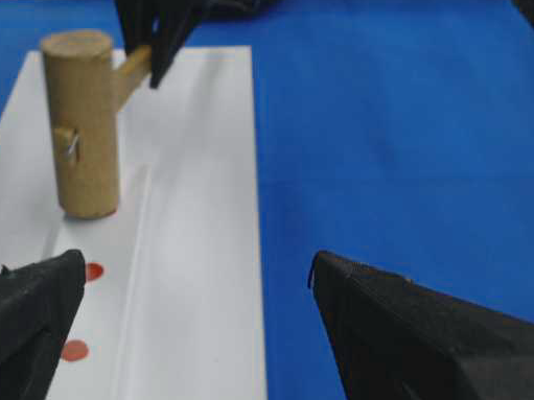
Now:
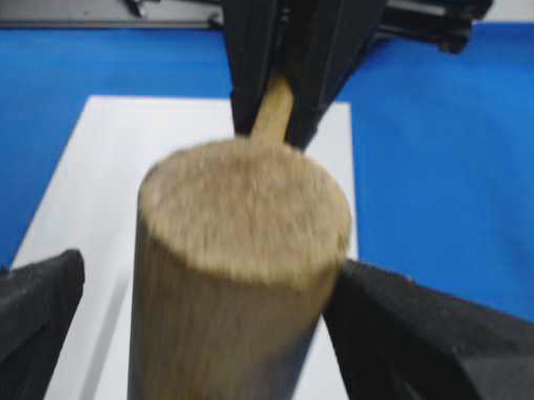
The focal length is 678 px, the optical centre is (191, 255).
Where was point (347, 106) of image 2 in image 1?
[247, 48]
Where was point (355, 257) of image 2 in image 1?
[257, 163]
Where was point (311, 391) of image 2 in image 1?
[221, 256]
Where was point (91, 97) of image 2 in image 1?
[30, 53]
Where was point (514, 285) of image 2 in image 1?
[381, 175]
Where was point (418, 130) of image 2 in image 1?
[309, 65]
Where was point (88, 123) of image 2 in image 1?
[29, 74]
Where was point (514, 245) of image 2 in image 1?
[383, 147]
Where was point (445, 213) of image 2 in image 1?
[329, 127]
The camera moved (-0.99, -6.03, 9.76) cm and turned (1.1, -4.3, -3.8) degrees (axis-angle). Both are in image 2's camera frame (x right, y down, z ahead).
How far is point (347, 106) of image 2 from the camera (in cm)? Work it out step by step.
Match in image 1: (247, 48)
Lens distortion: small
Without the rotation = (247, 48) rotated by (-1.1, 4.3, 3.8) degrees = (311, 66)
Disparity in y = 66 - 106 = -40 px
Pixels from centre = 66 - 255 = -189 px
Depth = (focal length · move down - pixels from centre · move ahead) / disparity = (678 · (-6.03) - (-189) · 9.76) / (-40) = (-4088.34 - (-1844.64)) / (-40) = -2243.7 / (-40) = 56.1 cm
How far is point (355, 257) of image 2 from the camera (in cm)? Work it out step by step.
Match in image 1: (257, 163)
Lens distortion: small
Without the rotation = (257, 163) rotated by (-1.1, 4.3, 3.8) degrees = (314, 182)
Disparity in y = 182 - 257 = -75 px
Pixels from centre = 182 - 255 = -73 px
Depth = (focal length · move down - pixels from centre · move ahead) / disparity = (678 · (-6.03) - (-73) · 9.76) / (-75) = (-4088.34 - (-712.48)) / (-75) = -3375.86 / (-75) = 45.0 cm
